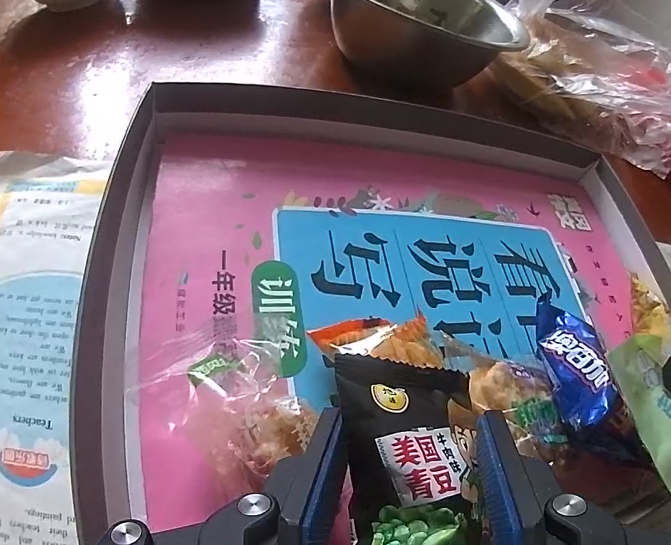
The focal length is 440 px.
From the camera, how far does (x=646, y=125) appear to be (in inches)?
11.69

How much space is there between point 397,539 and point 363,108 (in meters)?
0.207

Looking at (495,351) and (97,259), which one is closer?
(97,259)

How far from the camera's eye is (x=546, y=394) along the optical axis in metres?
0.146

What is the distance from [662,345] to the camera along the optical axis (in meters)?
0.151

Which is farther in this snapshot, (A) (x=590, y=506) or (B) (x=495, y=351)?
(B) (x=495, y=351)

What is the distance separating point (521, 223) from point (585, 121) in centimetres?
18.6

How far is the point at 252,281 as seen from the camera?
0.181m

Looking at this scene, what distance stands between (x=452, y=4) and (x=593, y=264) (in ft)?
0.879

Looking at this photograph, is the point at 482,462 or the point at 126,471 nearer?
the point at 482,462

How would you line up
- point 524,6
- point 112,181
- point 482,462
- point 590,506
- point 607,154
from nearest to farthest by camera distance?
point 590,506 → point 482,462 → point 112,181 → point 524,6 → point 607,154

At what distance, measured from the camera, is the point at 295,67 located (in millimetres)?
302

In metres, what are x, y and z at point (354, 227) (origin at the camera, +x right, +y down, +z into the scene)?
(0.009, -0.022, 0.211)

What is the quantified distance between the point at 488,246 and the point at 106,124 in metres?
0.234

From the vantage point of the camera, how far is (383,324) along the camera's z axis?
0.161 meters

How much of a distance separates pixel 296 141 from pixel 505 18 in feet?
0.776

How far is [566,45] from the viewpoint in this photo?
0.306 metres

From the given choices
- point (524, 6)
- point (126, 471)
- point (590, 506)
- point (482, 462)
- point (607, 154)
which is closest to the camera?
point (590, 506)

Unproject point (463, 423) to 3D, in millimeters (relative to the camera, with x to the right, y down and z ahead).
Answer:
(39, 47, 126)

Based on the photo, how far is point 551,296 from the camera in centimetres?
22.1

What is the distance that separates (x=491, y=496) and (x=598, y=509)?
2.8cm

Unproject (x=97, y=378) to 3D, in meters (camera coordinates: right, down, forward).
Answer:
(-0.080, 0.033, 0.128)

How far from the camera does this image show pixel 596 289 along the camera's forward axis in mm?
234
